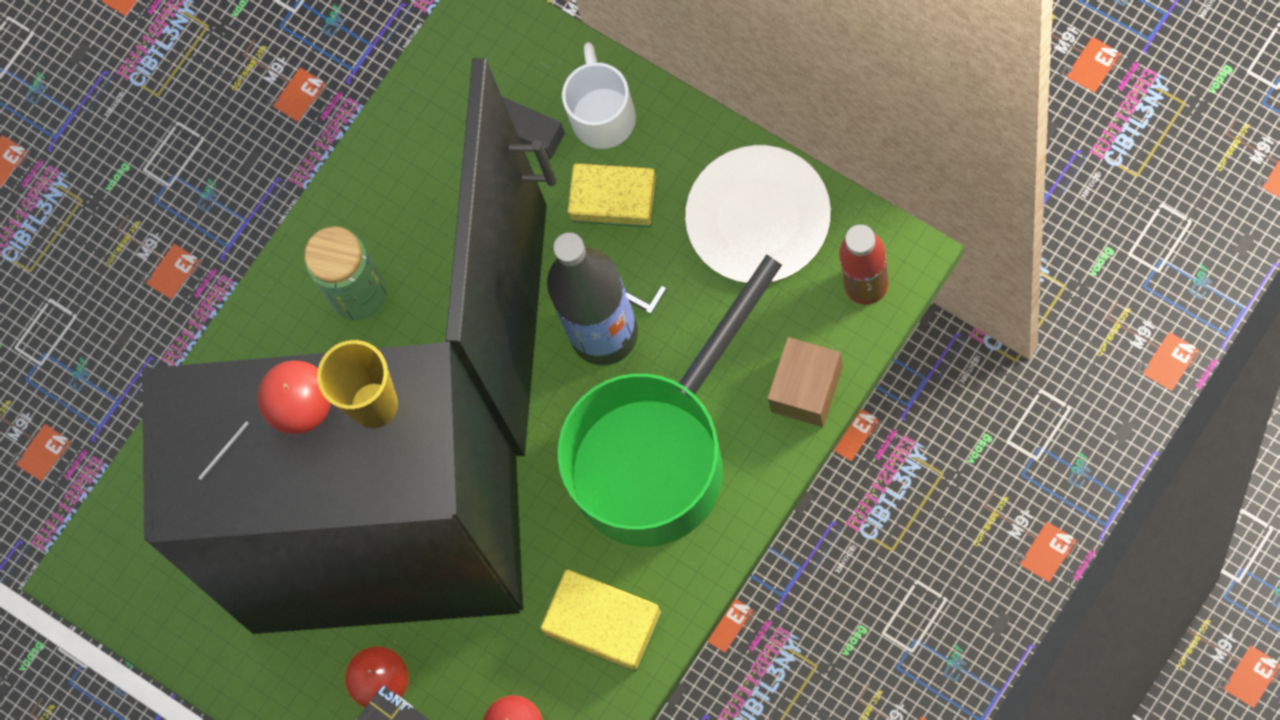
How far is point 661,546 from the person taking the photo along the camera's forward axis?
3.413 m

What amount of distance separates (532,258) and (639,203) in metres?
0.138

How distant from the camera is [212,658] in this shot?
3.432m

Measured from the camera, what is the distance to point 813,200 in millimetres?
3492

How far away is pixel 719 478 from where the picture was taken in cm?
339.5

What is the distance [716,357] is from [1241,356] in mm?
728

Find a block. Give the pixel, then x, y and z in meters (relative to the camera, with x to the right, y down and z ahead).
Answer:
(805, 382), at (0.177, 0.024, 3.388)

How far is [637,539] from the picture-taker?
132.94 inches

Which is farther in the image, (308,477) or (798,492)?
(798,492)

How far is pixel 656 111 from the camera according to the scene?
11.659 ft

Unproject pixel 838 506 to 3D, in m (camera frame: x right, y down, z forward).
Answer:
(0.266, 0.196, 4.248)

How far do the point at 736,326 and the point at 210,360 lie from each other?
605 mm

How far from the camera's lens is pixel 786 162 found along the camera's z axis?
3.507 m

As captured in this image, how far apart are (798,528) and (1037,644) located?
0.353 meters

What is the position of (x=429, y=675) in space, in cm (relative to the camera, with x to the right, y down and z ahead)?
(-22.6, 33.9, 340.0)

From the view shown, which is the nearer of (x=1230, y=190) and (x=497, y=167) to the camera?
(x=497, y=167)

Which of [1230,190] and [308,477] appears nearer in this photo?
[308,477]

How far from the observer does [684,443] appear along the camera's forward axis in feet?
11.279
